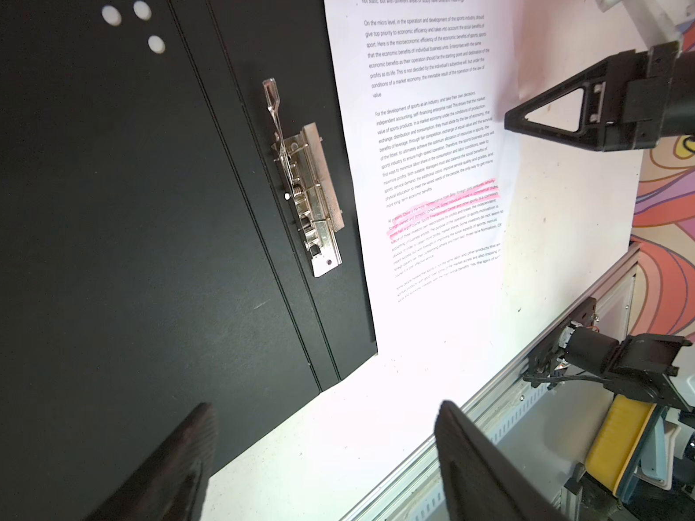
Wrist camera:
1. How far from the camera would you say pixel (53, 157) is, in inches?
About 5.3 inches
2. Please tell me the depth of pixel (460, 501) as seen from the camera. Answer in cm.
About 8.5 centimetres
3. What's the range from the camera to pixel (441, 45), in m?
About 0.260 metres
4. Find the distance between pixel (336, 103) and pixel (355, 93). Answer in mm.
About 18 millimetres
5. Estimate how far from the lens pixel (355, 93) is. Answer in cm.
About 22.3 centimetres
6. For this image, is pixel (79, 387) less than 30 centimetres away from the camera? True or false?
True
